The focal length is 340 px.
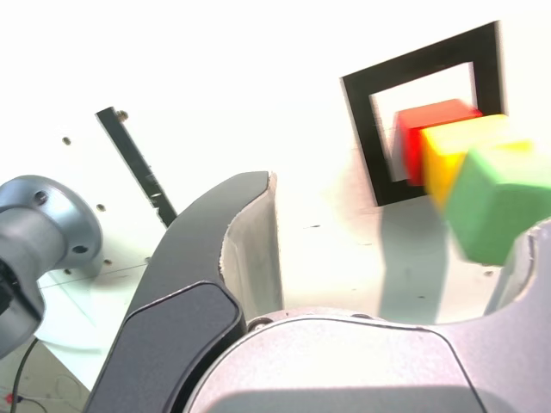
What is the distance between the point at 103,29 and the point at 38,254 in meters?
0.197

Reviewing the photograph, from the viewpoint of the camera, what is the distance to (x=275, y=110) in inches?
9.77

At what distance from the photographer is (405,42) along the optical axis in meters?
0.213

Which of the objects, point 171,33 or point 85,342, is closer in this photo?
point 171,33

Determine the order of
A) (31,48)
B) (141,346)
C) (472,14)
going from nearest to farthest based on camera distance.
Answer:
(141,346) < (472,14) < (31,48)

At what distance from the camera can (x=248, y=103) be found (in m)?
0.249

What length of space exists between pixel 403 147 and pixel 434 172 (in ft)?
0.182

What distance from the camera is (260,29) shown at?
0.223m

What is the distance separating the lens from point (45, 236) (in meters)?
0.302

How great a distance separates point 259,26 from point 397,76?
98mm

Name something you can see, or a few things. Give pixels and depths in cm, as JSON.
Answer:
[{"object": "green cube", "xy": [496, 201], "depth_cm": 13.3}, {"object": "red cube", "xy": [439, 114], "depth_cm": 20.9}, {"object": "yellow cube", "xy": [455, 155], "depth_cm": 16.1}]

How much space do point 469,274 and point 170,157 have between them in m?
0.279

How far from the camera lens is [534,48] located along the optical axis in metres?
0.204

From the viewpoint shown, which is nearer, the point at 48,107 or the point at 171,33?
the point at 171,33

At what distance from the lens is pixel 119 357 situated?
0.063m

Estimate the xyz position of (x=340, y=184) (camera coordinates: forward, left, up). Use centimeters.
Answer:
(27.0, -5.4, 1.8)

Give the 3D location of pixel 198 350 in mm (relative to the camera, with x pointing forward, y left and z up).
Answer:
(62, 14, -27)

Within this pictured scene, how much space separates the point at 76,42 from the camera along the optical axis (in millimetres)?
246
